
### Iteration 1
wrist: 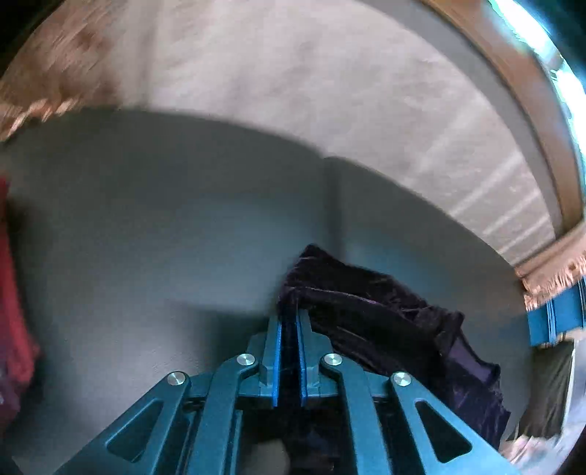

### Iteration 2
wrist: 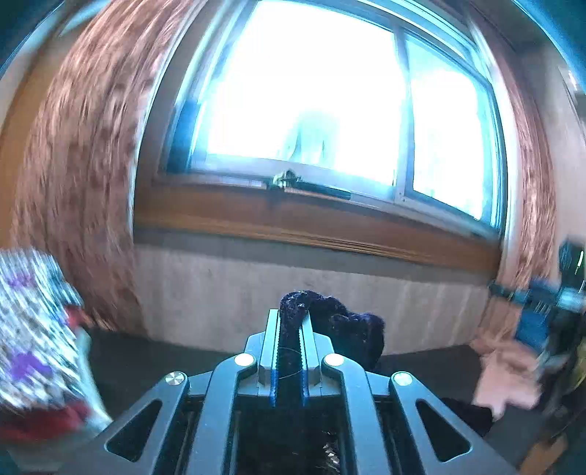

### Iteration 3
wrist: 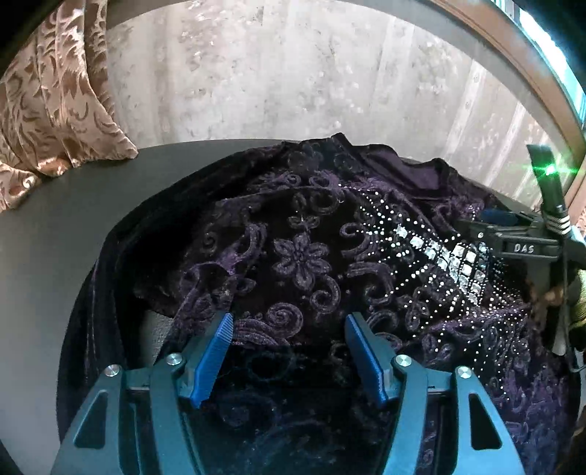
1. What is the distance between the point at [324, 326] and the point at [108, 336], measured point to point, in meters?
0.133
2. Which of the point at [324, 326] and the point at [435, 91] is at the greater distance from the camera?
point at [435, 91]
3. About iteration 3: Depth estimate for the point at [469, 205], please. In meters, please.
0.231
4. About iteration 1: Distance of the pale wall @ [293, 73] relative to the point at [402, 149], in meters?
0.243
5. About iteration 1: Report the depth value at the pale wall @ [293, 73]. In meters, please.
0.251
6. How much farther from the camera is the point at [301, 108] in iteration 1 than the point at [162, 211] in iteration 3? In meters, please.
0.164
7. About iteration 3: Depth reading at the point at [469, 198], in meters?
0.248
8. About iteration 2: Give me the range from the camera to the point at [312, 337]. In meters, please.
0.100
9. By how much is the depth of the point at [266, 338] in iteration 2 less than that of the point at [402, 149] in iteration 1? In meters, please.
0.261
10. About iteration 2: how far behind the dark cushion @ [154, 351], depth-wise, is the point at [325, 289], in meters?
0.158
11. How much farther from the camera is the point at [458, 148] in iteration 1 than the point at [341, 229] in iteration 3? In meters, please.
0.151
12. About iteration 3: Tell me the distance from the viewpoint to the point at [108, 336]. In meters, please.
0.096
